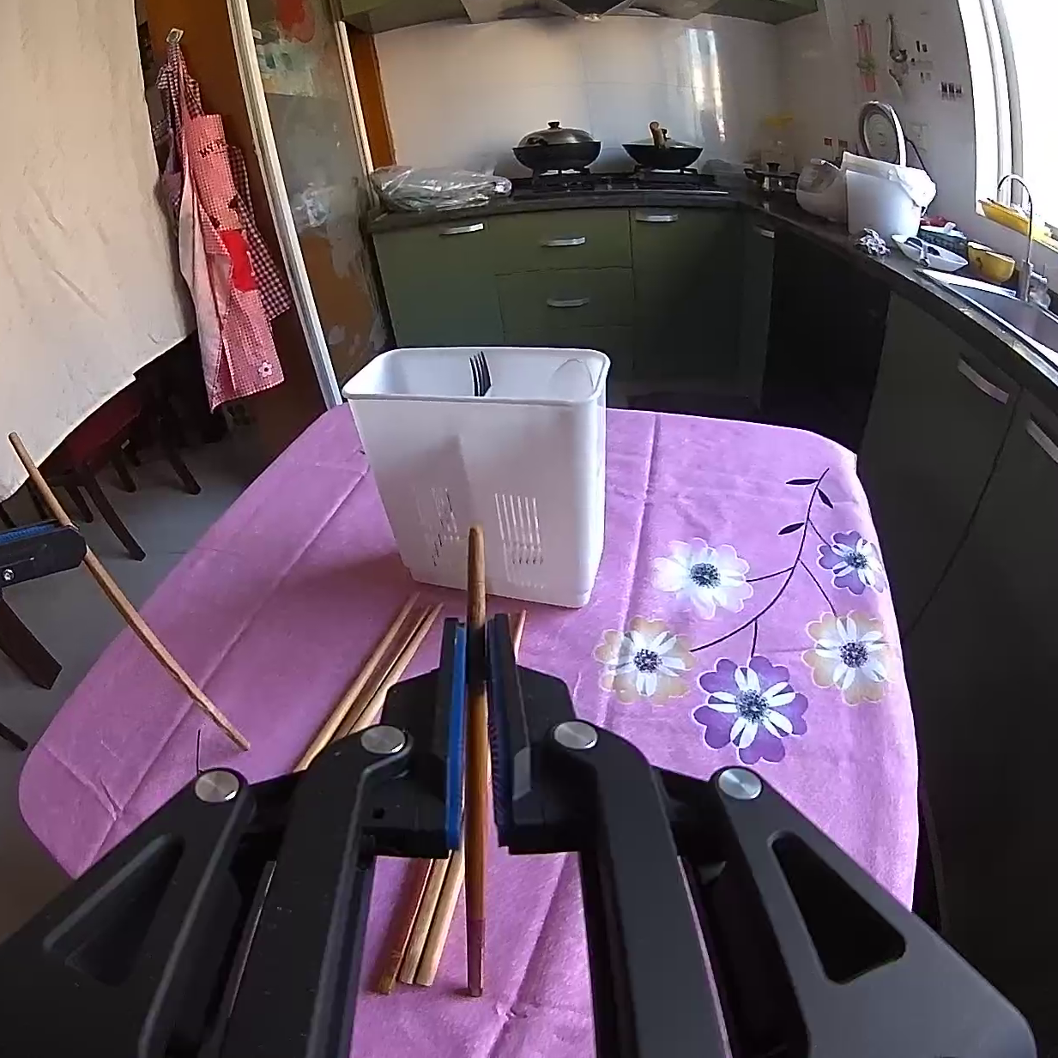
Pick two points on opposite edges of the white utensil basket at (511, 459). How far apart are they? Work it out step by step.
True size ≈ 13.7 cm
Opposite edges: (373, 472), (603, 479)
Size in the image = √((603 − 373)² + (479 − 472)²) = 230 px
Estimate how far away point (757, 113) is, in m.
1.51
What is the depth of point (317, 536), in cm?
44.7
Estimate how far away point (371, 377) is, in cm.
31.5
